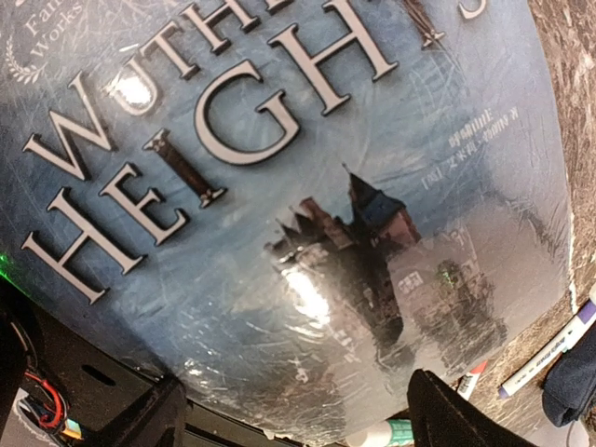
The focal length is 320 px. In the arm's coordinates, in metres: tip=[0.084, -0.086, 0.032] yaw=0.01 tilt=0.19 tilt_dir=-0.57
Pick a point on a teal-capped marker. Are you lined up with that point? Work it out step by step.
Teal-capped marker: at (387, 433)
Going straight down, the gripper lands at: (294, 380)
Gap right in the image ~ 0.058 m
Gap up in the image ~ -0.101 m
Image right, in the arm's axes = (cos(yaw), sin(yaw)) = (cos(0.01), sin(0.01)) = (1.000, 0.010)
Image up, in the arm's axes = (-sin(yaw), cos(yaw)) = (-0.010, 1.000)
Move = gap right * image right + gap up * image up = 0.058 * (1.000, 0.010) + (-0.101) * (-0.010, 1.000) = (0.059, -0.100) m
Goal = tip + move = (0.084, -0.086) + (0.059, -0.100) = (0.143, -0.186) m
Length of the move = sqrt(0.059**2 + (-0.100)**2) = 0.116 m
Lined up (within 0.02 m)? 0.116 >= 0.02, so no
